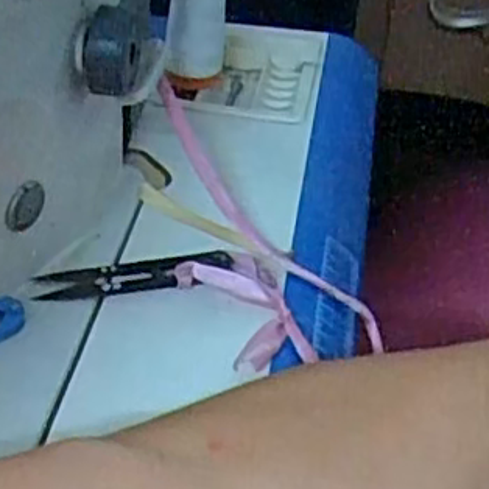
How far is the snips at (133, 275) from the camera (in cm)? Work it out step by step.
Endpoints: (32, 297), (233, 269)
Real span ~ 10.4 cm
Span in the image = sqrt((233 - 32)**2 + (297 - 269)**2) = 203 px
Focal length ~ 880 px
Depth = focal length * real span / span in the image = 880 * 10.4 / 203 = 45.1 cm
